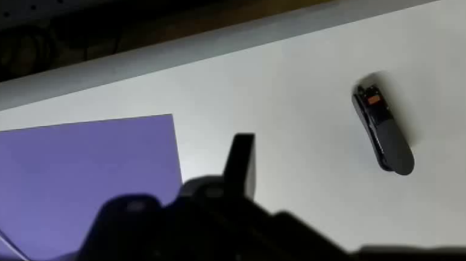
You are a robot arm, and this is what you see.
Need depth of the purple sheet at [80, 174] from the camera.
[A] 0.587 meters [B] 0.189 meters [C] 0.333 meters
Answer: [A]
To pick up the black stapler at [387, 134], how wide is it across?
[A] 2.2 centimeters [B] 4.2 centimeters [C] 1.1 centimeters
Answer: [B]
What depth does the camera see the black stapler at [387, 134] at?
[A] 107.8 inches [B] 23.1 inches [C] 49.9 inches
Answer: [B]
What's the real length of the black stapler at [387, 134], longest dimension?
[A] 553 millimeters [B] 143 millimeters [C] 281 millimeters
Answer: [B]
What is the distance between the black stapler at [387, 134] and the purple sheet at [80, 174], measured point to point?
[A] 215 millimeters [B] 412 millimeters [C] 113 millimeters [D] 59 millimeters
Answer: [B]
